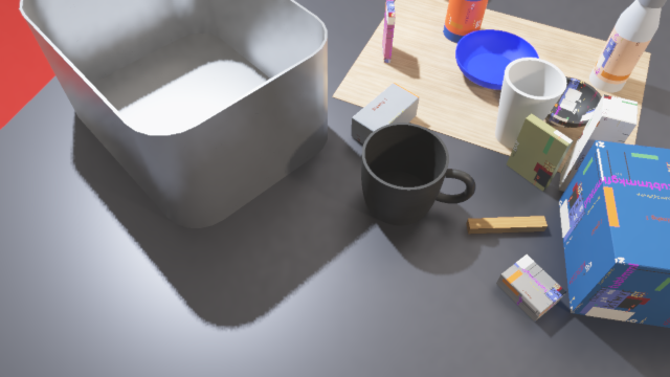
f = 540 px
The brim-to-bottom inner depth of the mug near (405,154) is 7 cm.
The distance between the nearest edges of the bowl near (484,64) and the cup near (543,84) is 3 cm.
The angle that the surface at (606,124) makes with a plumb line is 0°.
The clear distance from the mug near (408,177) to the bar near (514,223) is 2 cm.
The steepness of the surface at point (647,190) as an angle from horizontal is 0°.
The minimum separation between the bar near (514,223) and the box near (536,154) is 4 cm.
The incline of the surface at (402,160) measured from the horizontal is 82°.
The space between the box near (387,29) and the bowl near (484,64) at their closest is 8 cm.
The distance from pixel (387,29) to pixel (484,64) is 14 cm.
